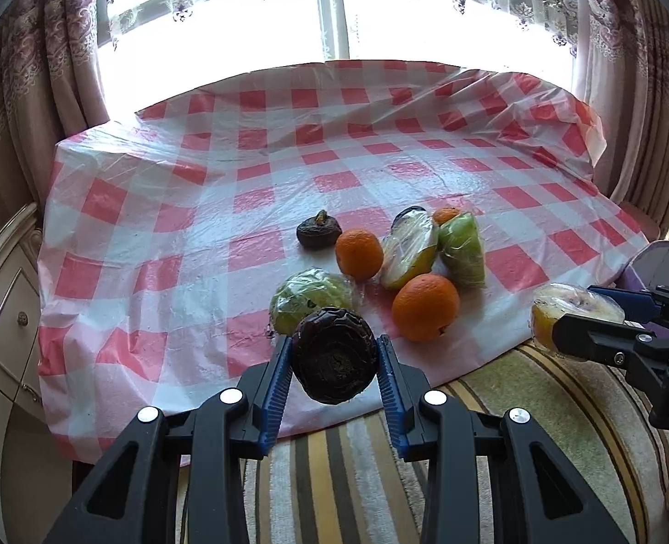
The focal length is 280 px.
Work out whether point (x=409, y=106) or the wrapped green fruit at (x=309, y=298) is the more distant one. point (x=409, y=106)
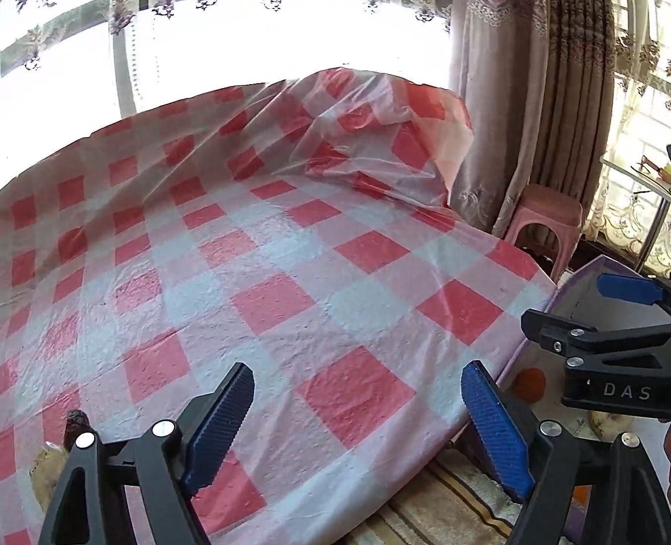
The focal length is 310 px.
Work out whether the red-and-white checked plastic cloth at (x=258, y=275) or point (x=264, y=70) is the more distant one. point (x=264, y=70)
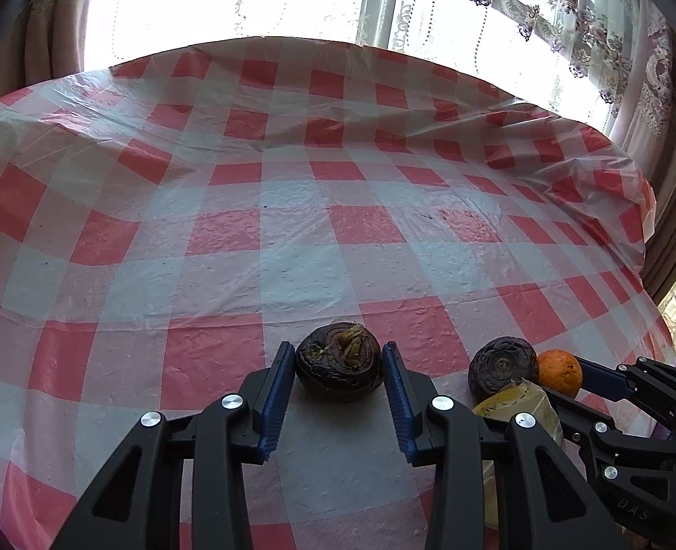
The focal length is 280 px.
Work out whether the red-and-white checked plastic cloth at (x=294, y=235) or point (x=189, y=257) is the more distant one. red-and-white checked plastic cloth at (x=294, y=235)
